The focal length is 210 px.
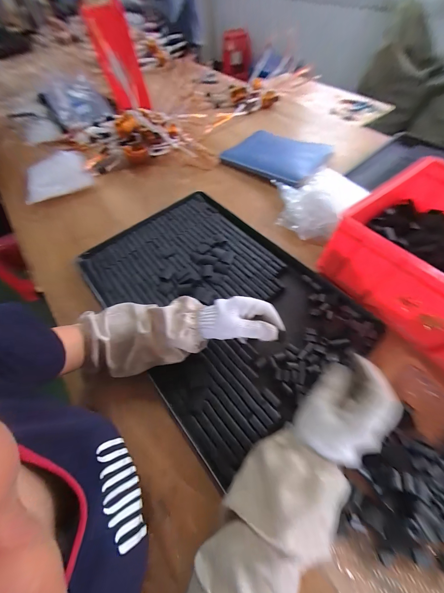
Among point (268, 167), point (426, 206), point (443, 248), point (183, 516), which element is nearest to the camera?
point (183, 516)

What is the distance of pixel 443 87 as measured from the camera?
57.83 inches

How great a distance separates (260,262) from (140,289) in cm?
28.5

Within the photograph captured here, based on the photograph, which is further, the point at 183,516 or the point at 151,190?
the point at 151,190

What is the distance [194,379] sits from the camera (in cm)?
37.2

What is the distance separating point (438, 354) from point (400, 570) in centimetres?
30.5

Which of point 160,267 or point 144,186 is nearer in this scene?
point 160,267

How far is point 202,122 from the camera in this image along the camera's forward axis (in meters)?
0.88

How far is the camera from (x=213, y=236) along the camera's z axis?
546mm

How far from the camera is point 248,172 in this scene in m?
0.69

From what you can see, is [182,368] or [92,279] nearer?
[182,368]

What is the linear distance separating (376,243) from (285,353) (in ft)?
0.80

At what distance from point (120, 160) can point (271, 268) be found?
0.70 metres

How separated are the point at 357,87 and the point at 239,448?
266.8cm

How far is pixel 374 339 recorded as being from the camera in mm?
396

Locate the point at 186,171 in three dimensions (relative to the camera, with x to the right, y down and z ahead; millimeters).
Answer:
(-119, -426, 726)

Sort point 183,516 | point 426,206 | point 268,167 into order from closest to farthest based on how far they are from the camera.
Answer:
point 183,516 < point 426,206 < point 268,167

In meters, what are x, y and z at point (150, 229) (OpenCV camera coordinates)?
(-0.192, -0.181, 0.575)

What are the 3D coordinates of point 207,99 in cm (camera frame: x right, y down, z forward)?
(-6.7, -88.2, 95.6)

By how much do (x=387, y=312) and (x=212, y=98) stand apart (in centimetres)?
117.3

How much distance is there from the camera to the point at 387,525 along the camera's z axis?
276 millimetres

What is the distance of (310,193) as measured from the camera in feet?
1.83

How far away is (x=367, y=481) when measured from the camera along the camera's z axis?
0.31 meters
